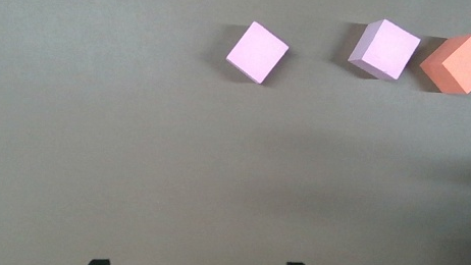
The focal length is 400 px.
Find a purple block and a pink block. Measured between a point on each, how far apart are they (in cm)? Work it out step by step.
Purple block: at (385, 47), depth ≈ 54.5 cm
Pink block: at (258, 50), depth ≈ 54.1 cm
Offset in the image plane ≈ 17.7 cm
Depth offset = 54.5 - 54.1 = 0.4 cm
Straight-line distance = √(offset in the image plane² + depth offset²) = √(17.7² + 0.4²) = 17.7 cm
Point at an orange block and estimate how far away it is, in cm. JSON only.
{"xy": [462, 62], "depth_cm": 55.0}
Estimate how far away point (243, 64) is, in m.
0.543
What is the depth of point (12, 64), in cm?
59.4
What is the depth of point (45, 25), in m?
0.587
